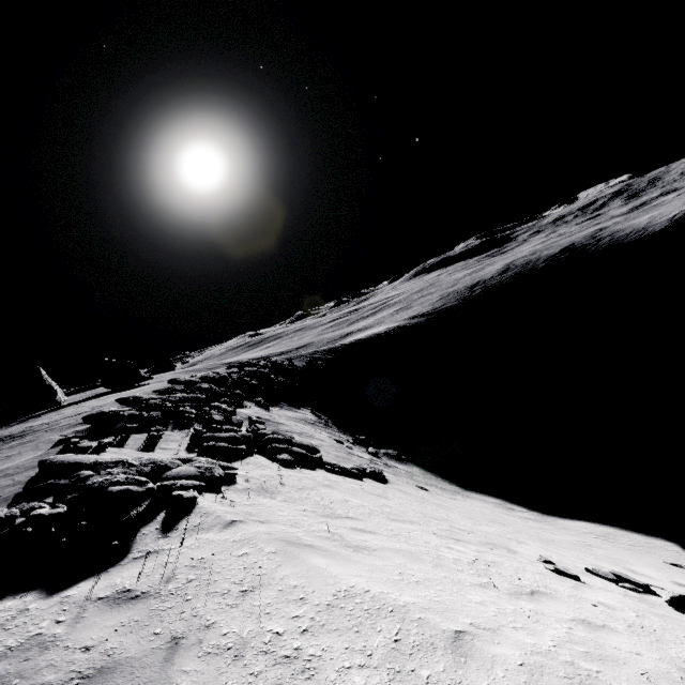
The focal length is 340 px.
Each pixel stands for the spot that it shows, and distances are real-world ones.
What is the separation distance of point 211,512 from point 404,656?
14.9ft

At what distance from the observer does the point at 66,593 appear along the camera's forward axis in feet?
14.9

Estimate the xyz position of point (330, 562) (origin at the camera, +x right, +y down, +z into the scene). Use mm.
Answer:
(-186, 3329, 5184)

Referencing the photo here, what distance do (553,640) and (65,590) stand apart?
20.8 ft

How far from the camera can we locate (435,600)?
4570 mm

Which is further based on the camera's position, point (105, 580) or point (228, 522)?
point (228, 522)

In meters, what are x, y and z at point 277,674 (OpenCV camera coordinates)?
(-0.62, 3.21, 3.30)

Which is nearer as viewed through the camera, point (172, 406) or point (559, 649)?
point (559, 649)

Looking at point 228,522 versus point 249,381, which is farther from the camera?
point 249,381

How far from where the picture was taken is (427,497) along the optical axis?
15906mm

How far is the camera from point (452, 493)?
18906 mm

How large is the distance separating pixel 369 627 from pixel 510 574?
462cm

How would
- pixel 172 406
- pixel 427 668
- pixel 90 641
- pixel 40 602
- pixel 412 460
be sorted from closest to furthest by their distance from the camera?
1. pixel 427 668
2. pixel 90 641
3. pixel 40 602
4. pixel 172 406
5. pixel 412 460

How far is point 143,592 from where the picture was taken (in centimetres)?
449

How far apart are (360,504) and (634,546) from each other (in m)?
14.9

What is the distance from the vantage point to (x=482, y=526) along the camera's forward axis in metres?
13.2

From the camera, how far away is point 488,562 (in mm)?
7473

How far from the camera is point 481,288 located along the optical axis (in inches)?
2950

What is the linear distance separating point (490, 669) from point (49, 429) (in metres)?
25.2

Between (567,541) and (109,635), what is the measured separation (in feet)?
55.8

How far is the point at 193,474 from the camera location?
27.7 feet

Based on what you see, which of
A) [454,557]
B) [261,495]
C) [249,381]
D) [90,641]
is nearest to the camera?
[90,641]

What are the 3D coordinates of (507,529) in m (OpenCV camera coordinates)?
(6.88, 7.77, 14.26)
